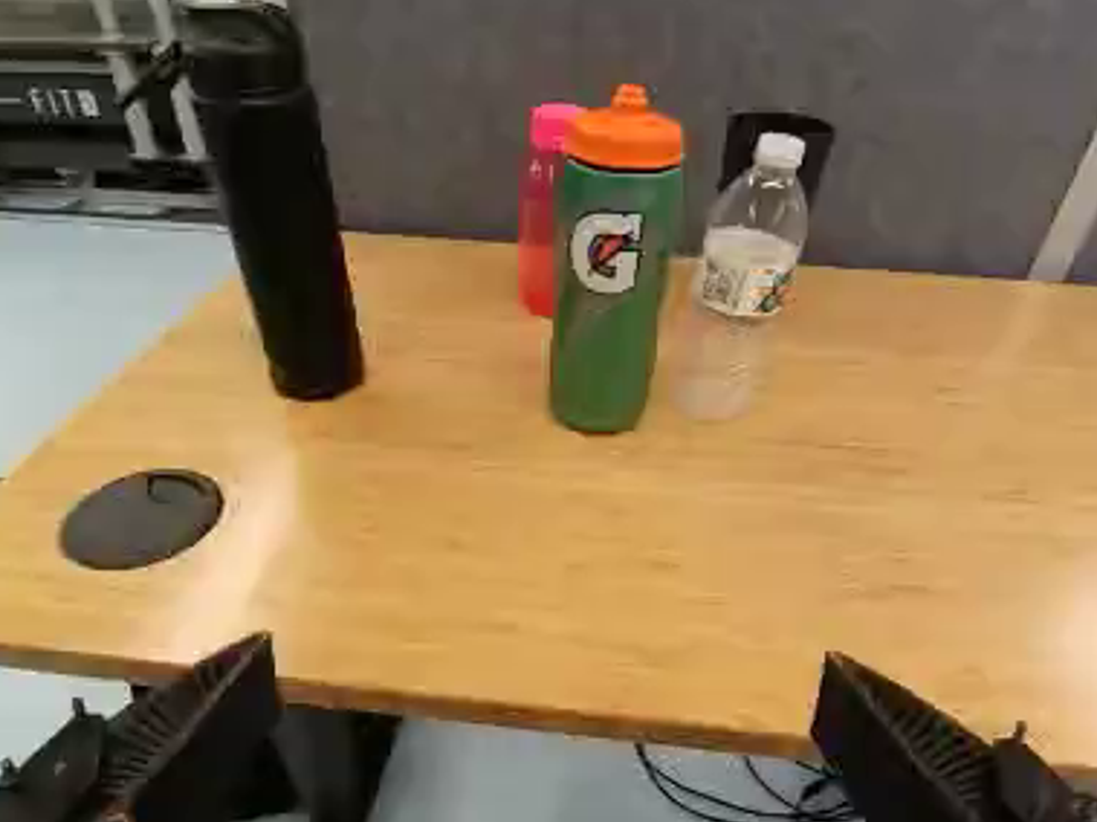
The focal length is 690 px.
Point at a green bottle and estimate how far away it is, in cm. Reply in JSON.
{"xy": [603, 348], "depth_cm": 46.1}
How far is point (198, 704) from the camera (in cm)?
14.6
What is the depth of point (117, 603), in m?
0.356
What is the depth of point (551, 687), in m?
0.332
